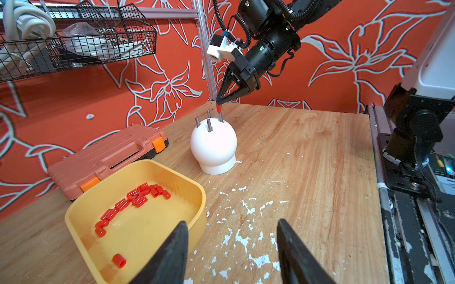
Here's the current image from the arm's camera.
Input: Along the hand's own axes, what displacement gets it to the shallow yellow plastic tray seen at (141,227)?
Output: Left 6.8in / down 7.7in / forward 5.5in.
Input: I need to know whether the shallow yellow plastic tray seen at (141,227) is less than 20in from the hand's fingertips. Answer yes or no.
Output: Yes.
